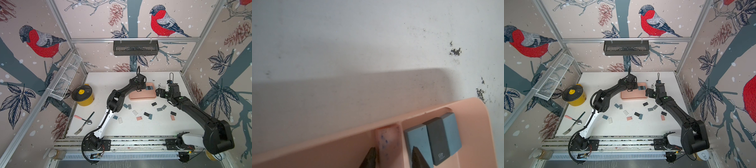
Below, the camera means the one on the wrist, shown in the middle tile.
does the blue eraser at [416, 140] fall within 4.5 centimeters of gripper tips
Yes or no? yes
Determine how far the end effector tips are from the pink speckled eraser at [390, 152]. About 0.004 meters.
